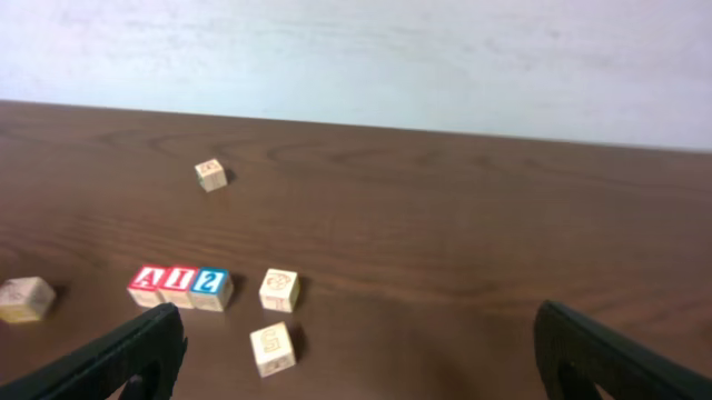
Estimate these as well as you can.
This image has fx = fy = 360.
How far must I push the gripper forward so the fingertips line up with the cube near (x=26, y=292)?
About 20.0 centimeters
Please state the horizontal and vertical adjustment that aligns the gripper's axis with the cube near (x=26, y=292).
Left: 31.4 centimeters, then down: 15.3 centimeters
